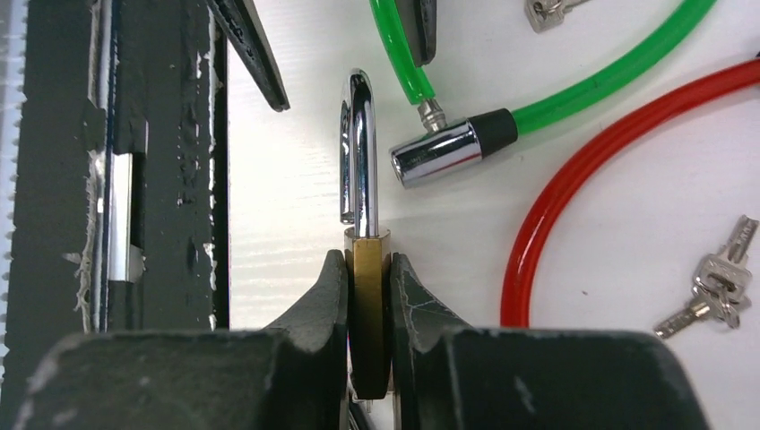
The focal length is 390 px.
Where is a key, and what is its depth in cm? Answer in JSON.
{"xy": [721, 277], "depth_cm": 16.9}
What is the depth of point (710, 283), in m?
0.171
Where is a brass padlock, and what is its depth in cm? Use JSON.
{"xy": [367, 237], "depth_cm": 12.3}
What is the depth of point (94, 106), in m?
0.217
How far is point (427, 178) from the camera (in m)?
0.182
